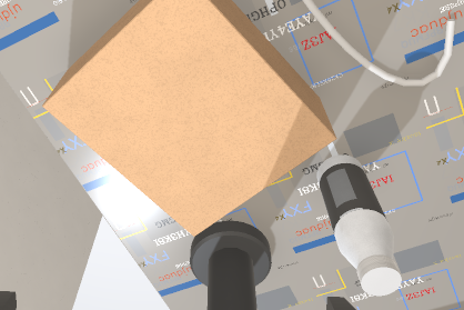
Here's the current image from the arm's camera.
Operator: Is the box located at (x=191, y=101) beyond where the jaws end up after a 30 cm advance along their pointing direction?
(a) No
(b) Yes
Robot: (a) No
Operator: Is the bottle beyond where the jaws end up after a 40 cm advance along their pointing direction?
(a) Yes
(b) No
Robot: (b) No
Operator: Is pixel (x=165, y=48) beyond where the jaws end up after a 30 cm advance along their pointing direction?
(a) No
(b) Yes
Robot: (a) No
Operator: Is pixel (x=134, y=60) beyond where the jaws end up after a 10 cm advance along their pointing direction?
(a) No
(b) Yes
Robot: (b) Yes
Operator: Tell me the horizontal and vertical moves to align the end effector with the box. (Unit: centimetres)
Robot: 0.2 cm to the right / 1.7 cm up
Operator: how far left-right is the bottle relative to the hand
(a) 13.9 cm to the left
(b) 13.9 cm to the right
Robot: (b) 13.9 cm to the right
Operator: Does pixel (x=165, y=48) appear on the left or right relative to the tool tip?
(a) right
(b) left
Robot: (b) left
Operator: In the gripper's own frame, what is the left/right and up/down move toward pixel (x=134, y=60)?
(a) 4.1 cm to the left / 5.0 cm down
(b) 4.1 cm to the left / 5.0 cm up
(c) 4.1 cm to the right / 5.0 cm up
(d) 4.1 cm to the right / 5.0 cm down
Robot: (b) 4.1 cm to the left / 5.0 cm up
